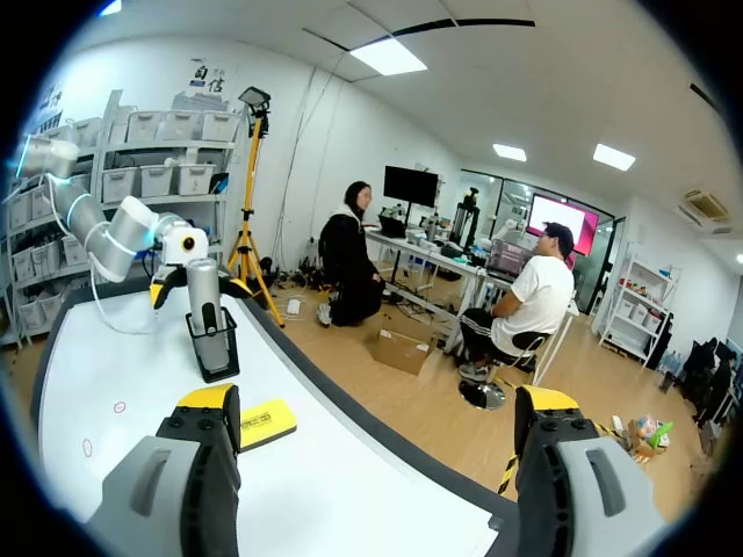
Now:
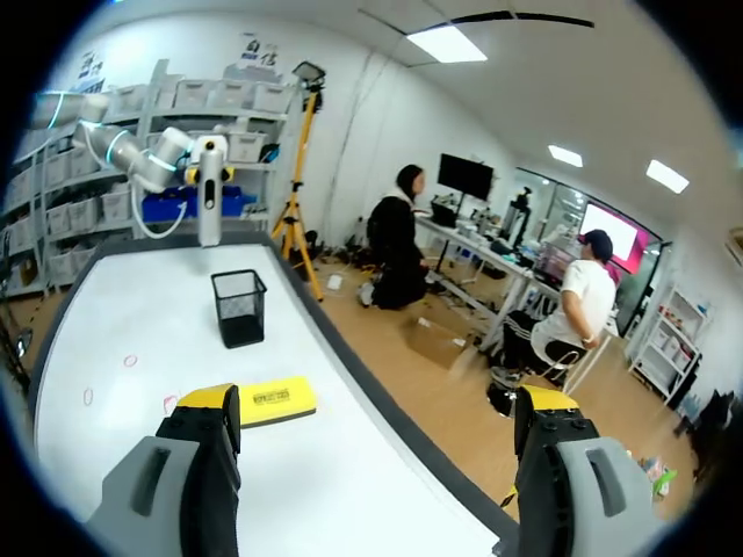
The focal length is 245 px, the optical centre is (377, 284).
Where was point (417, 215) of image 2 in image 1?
[366, 229]
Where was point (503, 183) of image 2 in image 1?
[449, 187]
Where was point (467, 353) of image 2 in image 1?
[432, 356]
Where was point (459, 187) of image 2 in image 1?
[405, 197]
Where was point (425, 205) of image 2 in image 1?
[373, 219]
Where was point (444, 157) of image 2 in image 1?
[388, 169]
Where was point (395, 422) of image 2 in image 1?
[369, 428]
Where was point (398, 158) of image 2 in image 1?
[344, 175]
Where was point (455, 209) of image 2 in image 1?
[404, 219]
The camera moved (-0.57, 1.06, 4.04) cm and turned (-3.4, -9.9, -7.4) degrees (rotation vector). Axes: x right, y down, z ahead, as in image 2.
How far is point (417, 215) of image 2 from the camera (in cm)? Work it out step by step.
Match in image 1: (366, 229)
Lens distortion: small
Corrected for the turn = (366, 229) rotated by (3.4, 9.9, 7.4) degrees = (417, 215)
Disparity in x = 417 - 417 = 0 px, too small to triangulate
Depth ≈ 228.6 cm
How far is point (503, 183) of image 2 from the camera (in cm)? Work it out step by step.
Match in image 1: (449, 187)
Lens distortion: too large to triangulate
Depth ≈ 462.9 cm
